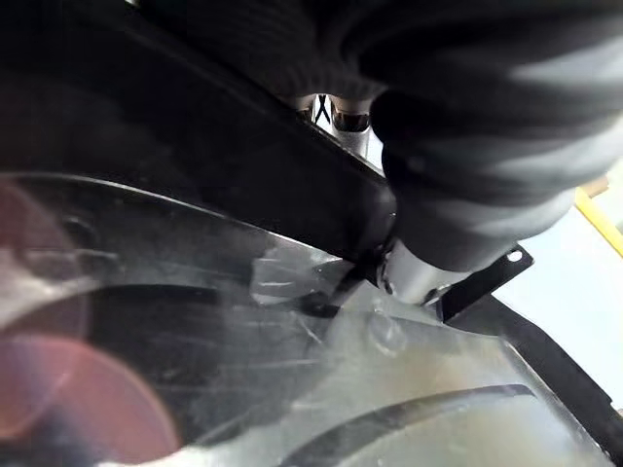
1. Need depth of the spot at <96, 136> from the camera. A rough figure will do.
Roughly 9 centimeters from the viewpoint.
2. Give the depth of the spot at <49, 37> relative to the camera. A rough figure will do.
About 7 centimeters.
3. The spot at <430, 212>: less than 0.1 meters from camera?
Yep
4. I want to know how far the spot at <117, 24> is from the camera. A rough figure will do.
Depth: 7 centimeters.
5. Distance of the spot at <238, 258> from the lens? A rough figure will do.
Maybe 12 centimeters.
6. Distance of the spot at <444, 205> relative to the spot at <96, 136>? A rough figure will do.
10 centimeters or so.
